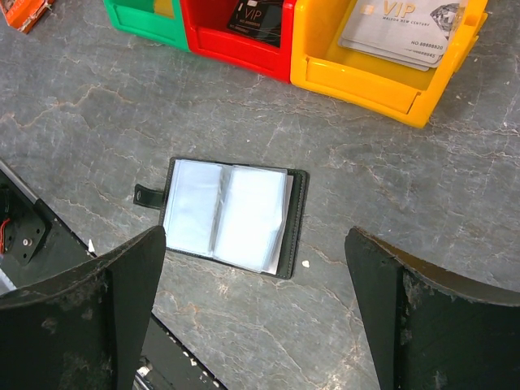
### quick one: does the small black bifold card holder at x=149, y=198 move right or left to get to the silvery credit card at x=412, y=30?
right

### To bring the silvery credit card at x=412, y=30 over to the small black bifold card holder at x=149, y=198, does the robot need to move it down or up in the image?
down

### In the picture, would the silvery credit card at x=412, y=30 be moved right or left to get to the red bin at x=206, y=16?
left

